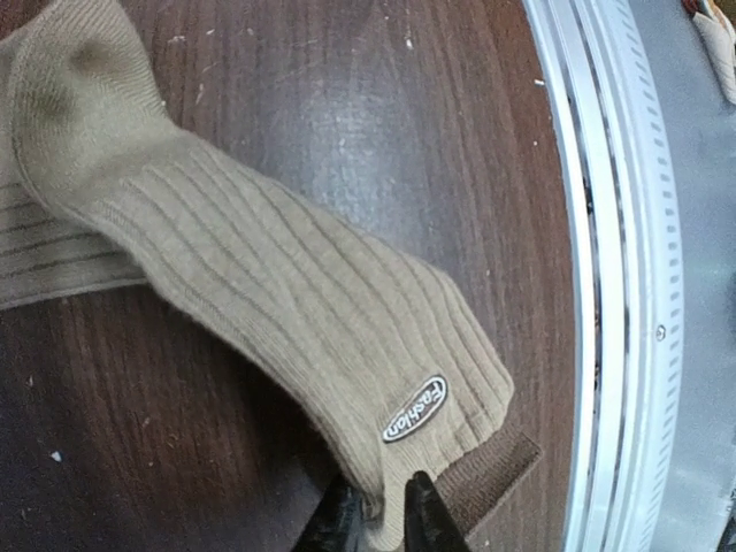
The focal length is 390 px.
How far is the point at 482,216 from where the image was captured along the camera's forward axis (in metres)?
0.134

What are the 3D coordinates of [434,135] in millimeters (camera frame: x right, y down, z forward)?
(19, -52, 125)

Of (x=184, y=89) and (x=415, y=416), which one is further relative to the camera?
(x=415, y=416)

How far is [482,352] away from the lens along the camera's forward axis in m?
0.130

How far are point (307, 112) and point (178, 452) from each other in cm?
10.5

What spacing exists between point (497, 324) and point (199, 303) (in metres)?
0.102

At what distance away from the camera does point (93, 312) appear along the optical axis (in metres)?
0.082

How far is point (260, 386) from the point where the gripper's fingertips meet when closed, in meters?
0.043

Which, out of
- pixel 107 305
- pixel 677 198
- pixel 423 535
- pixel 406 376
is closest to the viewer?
pixel 423 535

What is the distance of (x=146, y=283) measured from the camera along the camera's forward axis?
0.088 m

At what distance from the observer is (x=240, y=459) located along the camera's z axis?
0.099 metres

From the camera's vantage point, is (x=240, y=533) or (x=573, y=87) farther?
(x=573, y=87)

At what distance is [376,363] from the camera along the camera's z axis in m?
0.108

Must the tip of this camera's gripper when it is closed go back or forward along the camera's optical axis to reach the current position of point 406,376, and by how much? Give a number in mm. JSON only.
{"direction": "forward", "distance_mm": 21}

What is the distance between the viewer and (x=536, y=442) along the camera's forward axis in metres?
0.150

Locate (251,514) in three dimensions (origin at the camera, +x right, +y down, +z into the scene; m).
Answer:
(-0.039, 0.069, 0.100)

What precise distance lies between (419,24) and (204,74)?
8.1 centimetres

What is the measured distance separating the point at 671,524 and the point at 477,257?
14.17 inches

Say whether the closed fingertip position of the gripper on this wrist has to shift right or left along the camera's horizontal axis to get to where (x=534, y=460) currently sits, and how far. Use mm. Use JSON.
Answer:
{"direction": "right", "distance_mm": 63}

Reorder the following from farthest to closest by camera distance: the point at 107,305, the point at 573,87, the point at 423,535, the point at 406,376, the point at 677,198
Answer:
the point at 677,198
the point at 573,87
the point at 406,376
the point at 107,305
the point at 423,535

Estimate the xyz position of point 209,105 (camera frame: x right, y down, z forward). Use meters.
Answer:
(-0.047, -0.051, 0.093)

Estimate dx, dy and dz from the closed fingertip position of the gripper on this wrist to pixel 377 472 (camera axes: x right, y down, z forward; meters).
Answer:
(-0.001, -0.004, 0.002)

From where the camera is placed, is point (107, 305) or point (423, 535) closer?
point (423, 535)

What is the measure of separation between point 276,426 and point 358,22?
13.3 cm

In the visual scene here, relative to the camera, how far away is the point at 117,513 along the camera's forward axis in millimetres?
82

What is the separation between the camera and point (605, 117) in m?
0.171
